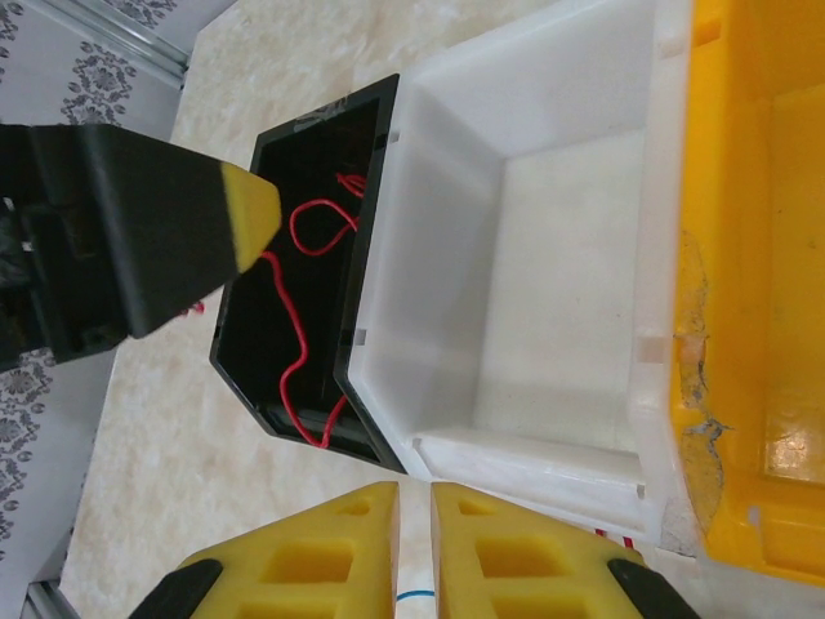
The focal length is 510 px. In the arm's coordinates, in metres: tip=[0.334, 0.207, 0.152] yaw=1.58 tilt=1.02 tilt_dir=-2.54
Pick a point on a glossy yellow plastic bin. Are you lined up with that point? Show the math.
Glossy yellow plastic bin: at (749, 351)
Going straight down, the gripper lands at: (617, 498)
Gap right in the image: about 0.043 m
Gap up in the image: about 0.043 m
Image right, in the arm's axes = (cos(yaw), sin(yaw)) = (cos(1.58), sin(1.58)) = (-0.009, 1.000)
Image up, in the arm's axes = (-sin(yaw), cos(yaw)) = (-1.000, -0.009)
Move = gap right * image right + gap up * image up = 0.043 * (-0.009, 1.000) + 0.043 * (-1.000, -0.009) = (-0.043, 0.043) m
Goal = tip + move = (0.334, 0.207) + (-0.043, 0.043) = (0.291, 0.250) m
Distance to move = sqrt((-0.043)^2 + 0.043^2) = 0.061 m
Lined up (within 0.02 m)? 0.061 >= 0.02, so no
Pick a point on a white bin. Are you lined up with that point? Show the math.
White bin: at (511, 360)
Going straight down, the gripper lands at: (617, 498)
Gap right in the image: about -0.058 m
Gap up in the image: about 0.063 m
Image right, in the arm's axes = (cos(yaw), sin(yaw)) = (cos(1.58), sin(1.58)) = (-0.009, 1.000)
Image up, in the arm's axes = (-sin(yaw), cos(yaw)) = (-1.000, -0.009)
Move = gap right * image right + gap up * image up = -0.058 * (-0.009, 1.000) + 0.063 * (-1.000, -0.009) = (-0.062, -0.059) m
Goal = tip + move = (0.334, 0.207) + (-0.062, -0.059) = (0.272, 0.148) m
Distance to move = sqrt((-0.062)^2 + (-0.059)^2) = 0.086 m
Lined up (within 0.02 m)? 0.086 >= 0.02, so no
